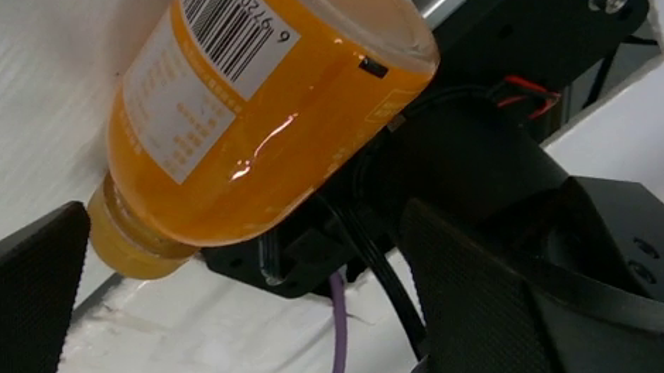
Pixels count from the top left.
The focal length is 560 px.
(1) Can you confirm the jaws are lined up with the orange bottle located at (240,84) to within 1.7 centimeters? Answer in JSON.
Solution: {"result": false}
